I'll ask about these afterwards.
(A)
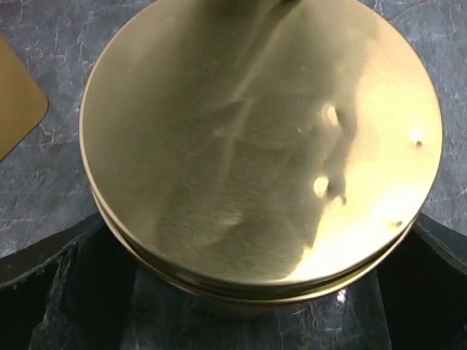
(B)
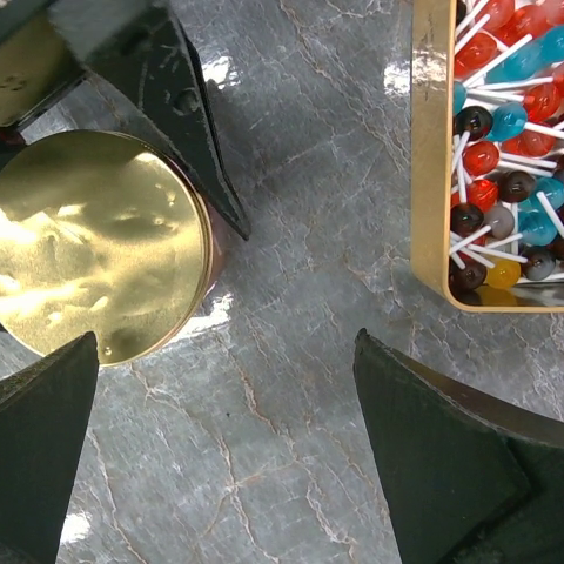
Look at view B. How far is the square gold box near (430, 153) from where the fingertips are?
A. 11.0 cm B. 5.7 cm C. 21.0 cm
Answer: A
